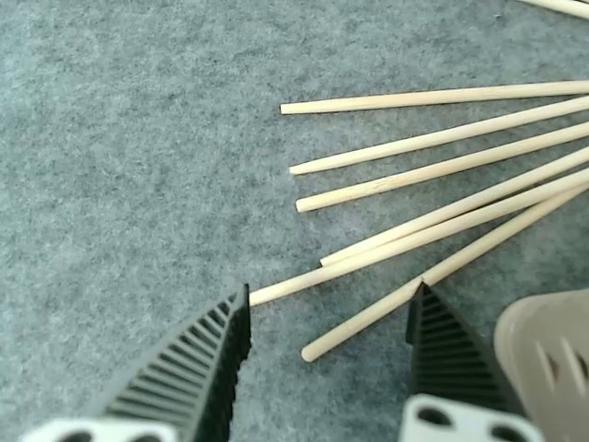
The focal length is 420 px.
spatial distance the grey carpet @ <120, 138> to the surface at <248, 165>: 5 cm
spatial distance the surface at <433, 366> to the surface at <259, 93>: 12 cm
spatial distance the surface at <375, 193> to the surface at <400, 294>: 4 cm
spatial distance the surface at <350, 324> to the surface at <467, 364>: 6 cm
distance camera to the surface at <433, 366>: 9 cm
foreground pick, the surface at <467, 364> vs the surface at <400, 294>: the surface at <467, 364>
